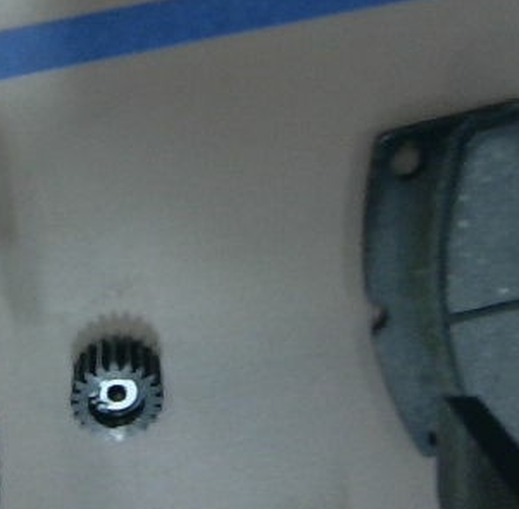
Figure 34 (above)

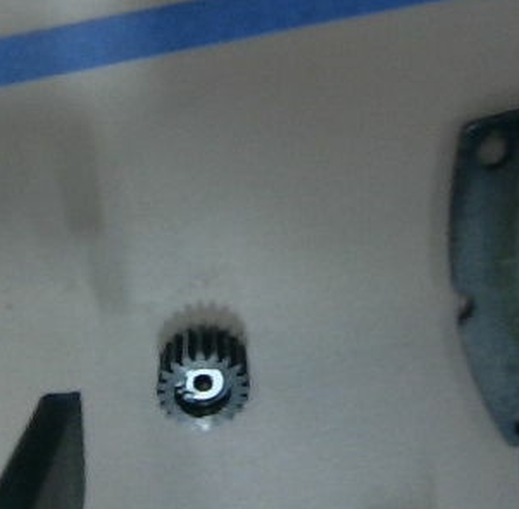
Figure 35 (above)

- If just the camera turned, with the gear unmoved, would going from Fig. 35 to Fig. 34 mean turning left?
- no
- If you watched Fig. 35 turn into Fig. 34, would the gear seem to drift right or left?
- left
